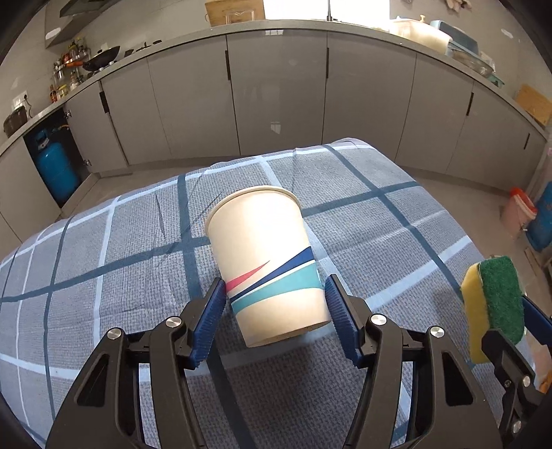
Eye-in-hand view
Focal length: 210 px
A string stretched from the spot at pixel 311,141 to the white paper cup at 265,262 would measure 40.2in.
The white paper cup at 265,262 is at a depth of 4.3in.
Relative to the camera, the spot at pixel 311,141 sits at a depth of 39.6in.
Measured from the camera, the farther of the spot at pixel 208,247 and the spot at pixel 208,389 is the spot at pixel 208,247.
Looking through the camera, the spot at pixel 216,356 is about 4.8in away.
